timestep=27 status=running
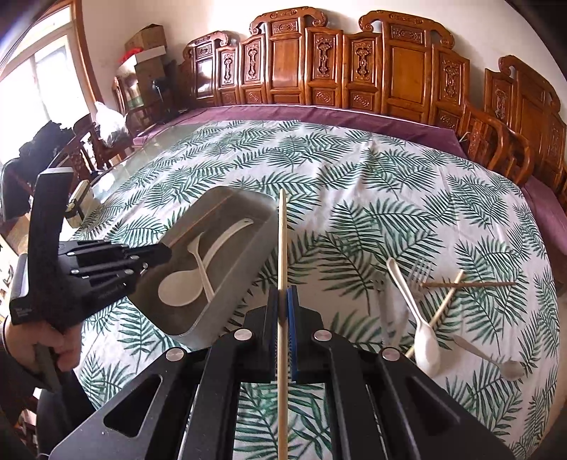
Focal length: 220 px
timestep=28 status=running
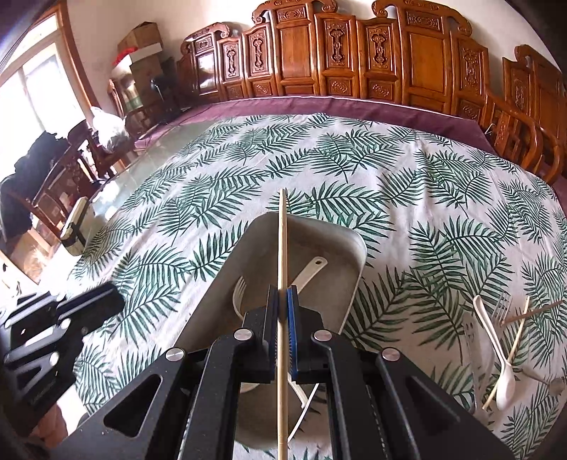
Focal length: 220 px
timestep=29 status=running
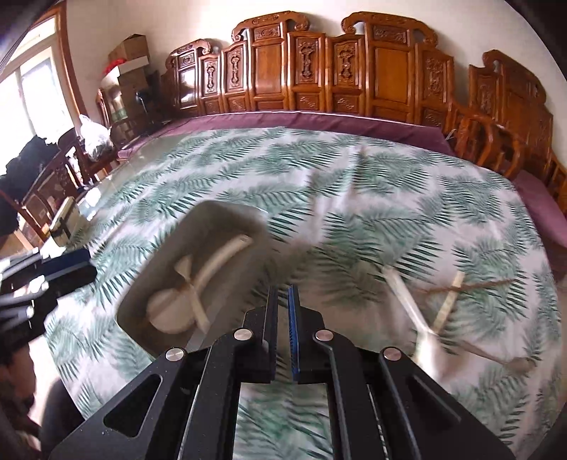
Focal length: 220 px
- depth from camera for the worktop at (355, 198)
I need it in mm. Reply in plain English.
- I'd say 344mm.
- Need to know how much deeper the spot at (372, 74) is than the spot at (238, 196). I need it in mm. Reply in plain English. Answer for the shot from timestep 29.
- Just about 432mm.
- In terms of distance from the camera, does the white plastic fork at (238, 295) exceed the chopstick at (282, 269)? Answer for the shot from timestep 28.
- yep
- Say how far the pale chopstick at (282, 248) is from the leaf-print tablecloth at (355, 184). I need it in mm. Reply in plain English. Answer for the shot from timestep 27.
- roughly 272mm
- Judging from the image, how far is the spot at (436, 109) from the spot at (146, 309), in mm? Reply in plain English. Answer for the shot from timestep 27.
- About 1319mm.
